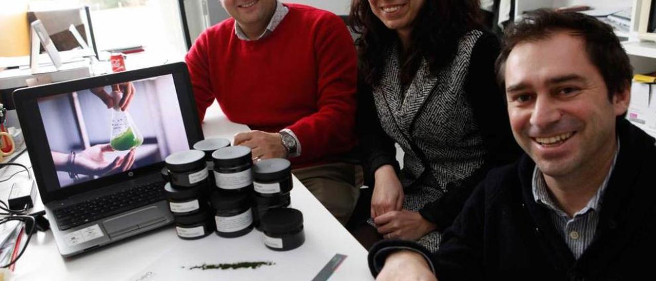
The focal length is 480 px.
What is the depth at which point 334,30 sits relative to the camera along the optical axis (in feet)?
5.16

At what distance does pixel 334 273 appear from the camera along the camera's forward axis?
0.81 m

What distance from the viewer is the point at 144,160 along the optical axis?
1.14 metres

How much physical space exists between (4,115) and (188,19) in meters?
1.36

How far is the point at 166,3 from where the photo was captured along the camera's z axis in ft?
9.79

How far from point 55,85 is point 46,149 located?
138 mm

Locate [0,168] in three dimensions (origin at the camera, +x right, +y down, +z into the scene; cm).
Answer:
(-94, 8, 140)

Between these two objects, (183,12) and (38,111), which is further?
(183,12)

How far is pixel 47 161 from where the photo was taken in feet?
3.39

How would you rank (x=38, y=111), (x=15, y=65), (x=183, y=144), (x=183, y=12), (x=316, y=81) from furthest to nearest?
(x=183, y=12)
(x=15, y=65)
(x=316, y=81)
(x=183, y=144)
(x=38, y=111)

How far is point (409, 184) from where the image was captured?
1.39m

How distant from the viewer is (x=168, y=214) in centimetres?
102

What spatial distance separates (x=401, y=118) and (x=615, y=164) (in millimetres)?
619

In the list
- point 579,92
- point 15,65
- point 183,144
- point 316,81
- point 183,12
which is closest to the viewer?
point 579,92

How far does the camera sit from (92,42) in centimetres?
252

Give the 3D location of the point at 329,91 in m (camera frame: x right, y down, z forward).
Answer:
(0.01, -0.15, 1.53)

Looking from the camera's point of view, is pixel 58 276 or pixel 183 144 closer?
pixel 58 276

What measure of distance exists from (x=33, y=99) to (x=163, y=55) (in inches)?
65.1

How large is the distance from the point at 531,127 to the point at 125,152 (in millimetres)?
863

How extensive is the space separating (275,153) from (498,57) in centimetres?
62

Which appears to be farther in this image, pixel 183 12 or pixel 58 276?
pixel 183 12

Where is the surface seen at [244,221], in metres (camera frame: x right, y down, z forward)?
(-0.16, 0.16, 0.94)

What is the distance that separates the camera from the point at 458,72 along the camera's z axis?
1.21 meters
